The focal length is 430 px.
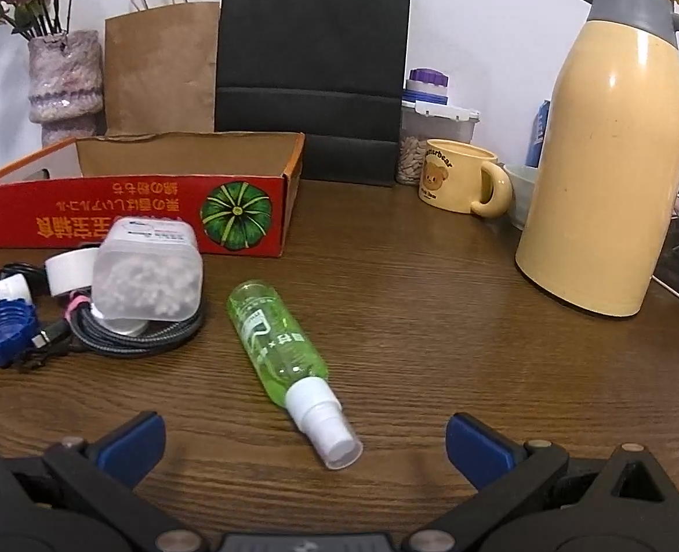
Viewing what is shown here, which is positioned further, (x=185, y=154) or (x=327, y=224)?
(x=185, y=154)

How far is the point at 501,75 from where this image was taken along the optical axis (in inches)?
24.53

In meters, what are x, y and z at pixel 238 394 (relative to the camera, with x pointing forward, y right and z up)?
(0.214, -0.053, -0.061)

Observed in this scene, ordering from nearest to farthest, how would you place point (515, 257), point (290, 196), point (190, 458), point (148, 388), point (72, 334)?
point (190, 458)
point (148, 388)
point (72, 334)
point (290, 196)
point (515, 257)

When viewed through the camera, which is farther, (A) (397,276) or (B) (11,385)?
(A) (397,276)

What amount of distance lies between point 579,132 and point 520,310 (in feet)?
0.511

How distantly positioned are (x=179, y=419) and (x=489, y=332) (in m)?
0.212

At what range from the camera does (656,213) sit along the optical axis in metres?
0.285

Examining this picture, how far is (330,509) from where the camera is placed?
0.159 metres

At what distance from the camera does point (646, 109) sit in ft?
0.823

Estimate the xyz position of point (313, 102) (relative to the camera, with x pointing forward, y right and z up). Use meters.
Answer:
(0.549, -0.032, 0.235)

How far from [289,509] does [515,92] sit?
2.305 ft

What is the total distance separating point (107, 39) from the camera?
55.9cm

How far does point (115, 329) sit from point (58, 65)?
0.538 metres

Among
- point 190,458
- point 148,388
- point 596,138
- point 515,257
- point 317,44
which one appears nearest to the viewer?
point 190,458

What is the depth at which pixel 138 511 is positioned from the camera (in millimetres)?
57

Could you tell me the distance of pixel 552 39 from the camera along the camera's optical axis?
0.583 metres

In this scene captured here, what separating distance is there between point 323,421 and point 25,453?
148 mm

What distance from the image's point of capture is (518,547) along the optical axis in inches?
1.96

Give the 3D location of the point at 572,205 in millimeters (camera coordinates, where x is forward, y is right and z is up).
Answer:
(319, 194, 61)

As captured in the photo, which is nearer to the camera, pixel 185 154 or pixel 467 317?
pixel 467 317

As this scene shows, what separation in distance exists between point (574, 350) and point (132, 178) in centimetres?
36.9

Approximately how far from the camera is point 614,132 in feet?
0.893
